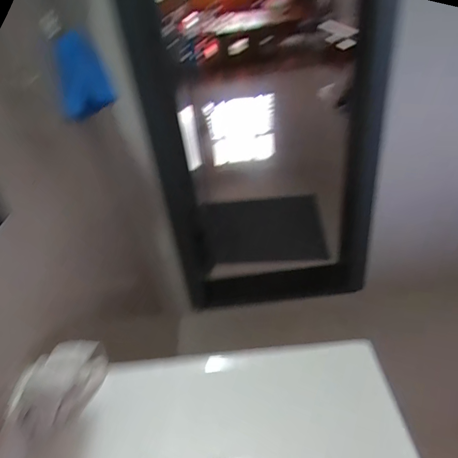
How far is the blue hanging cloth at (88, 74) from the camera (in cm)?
75.0
